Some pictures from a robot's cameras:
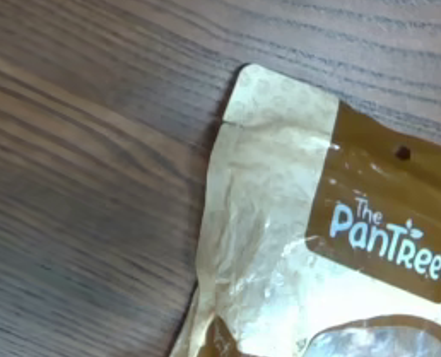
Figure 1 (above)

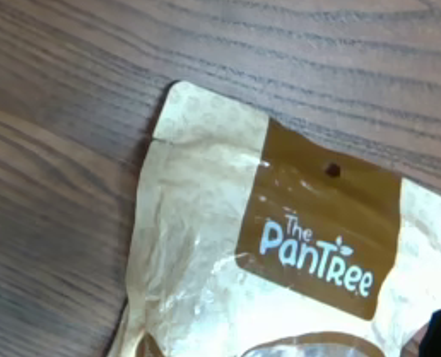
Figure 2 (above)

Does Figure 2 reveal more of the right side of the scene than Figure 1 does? Yes
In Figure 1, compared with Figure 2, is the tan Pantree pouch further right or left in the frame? Right
